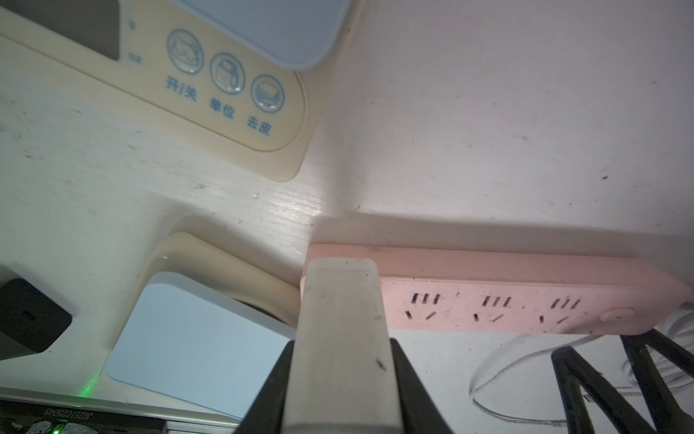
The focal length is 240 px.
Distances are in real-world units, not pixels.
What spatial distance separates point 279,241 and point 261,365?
0.08 m

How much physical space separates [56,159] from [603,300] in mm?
310

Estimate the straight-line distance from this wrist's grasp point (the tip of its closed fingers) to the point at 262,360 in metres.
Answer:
0.09

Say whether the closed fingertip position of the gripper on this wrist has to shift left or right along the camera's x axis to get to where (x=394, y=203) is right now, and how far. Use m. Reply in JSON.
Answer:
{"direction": "right", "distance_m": 0.029}

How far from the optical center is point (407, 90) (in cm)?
10.9

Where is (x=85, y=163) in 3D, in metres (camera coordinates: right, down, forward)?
(-0.132, -0.024, 0.125)

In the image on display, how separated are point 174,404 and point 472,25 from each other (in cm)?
40.4

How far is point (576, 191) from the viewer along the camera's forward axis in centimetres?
13.5

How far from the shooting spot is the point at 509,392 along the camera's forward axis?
26.5cm

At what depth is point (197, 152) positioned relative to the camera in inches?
4.82

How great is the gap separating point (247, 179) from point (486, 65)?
0.404 ft

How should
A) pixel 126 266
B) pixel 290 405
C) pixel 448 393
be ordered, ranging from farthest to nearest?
pixel 448 393, pixel 126 266, pixel 290 405

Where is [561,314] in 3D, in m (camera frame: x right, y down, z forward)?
(0.134, 0.058, 0.150)

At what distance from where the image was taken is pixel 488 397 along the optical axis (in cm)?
27.2

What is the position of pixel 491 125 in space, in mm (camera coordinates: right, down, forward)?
(71, -40, 116)

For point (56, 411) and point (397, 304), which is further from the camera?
point (56, 411)

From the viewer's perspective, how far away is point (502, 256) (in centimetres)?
15.4

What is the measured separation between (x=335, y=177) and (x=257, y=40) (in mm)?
68

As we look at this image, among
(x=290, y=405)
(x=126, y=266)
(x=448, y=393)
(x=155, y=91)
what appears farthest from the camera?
(x=448, y=393)

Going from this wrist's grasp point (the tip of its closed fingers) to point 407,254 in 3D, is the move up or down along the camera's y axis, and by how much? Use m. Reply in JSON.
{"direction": "up", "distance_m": 0.027}

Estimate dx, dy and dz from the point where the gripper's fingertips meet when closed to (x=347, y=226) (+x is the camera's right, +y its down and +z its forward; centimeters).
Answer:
(0.3, -4.3, 5.2)

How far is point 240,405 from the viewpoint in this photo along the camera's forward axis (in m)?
0.20

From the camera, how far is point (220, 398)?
0.19 metres

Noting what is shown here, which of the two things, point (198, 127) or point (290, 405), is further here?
point (198, 127)

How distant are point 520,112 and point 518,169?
0.03 m

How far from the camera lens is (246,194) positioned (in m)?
0.14

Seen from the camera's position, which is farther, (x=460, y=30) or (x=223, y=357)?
(x=223, y=357)
